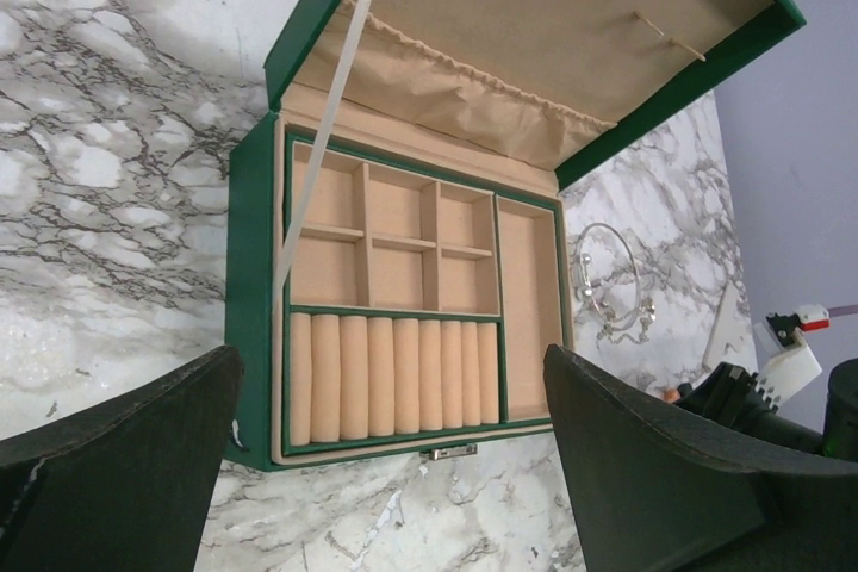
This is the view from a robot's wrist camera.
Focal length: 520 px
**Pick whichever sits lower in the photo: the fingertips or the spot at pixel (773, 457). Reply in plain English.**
The spot at pixel (773, 457) is lower in the photo.

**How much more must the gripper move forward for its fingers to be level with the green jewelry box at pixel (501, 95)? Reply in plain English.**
To be level with the green jewelry box, the gripper must still advance 19.8 cm.

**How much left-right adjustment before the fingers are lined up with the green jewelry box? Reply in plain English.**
The left/right gap between the gripper fingers and the green jewelry box measures 5.8 cm right.

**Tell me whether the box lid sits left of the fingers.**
No.

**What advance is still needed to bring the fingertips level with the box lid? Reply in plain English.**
Depth-wise, along the approach, the box lid lies in front of the fingers by 20.6 cm.

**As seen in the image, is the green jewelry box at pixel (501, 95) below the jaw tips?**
No.

